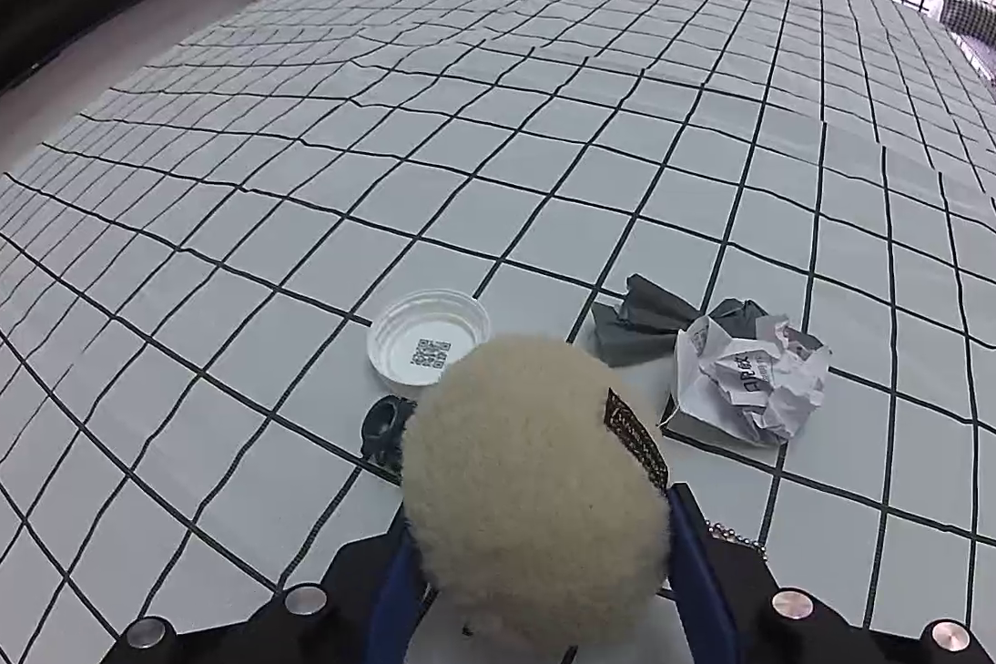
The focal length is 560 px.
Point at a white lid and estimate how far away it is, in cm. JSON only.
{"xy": [420, 334], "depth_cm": 18.7}
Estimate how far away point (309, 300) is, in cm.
20.2
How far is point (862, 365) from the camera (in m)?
0.18
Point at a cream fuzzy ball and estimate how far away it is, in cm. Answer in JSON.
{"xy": [541, 527], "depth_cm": 9.4}
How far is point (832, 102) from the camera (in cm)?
31.9
